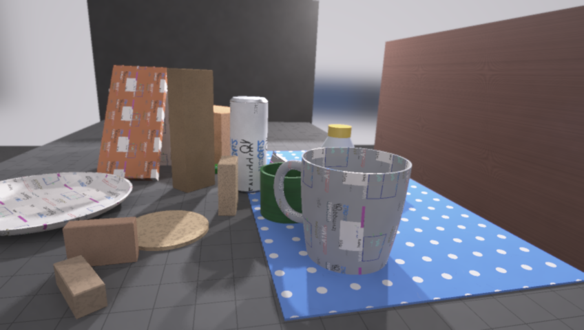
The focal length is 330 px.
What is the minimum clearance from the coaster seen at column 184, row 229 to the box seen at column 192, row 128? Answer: about 71 mm
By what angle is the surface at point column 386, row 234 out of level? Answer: about 83 degrees
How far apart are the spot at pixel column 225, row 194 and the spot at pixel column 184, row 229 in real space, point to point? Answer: about 63 mm
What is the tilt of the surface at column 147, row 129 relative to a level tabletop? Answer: about 55 degrees
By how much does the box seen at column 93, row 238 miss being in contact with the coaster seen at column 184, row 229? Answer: about 8 mm
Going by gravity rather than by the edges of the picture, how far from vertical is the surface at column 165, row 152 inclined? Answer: about 0 degrees
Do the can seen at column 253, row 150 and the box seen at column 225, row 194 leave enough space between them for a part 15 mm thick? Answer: yes
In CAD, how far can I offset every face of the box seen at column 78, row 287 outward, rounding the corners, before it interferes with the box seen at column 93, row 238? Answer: about 12 mm
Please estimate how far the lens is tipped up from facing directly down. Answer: about 75 degrees
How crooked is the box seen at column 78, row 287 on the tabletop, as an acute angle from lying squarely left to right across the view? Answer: about 44 degrees
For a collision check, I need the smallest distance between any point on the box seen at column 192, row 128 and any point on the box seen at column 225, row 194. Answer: about 64 mm
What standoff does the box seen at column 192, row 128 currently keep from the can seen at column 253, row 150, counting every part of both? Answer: about 29 mm
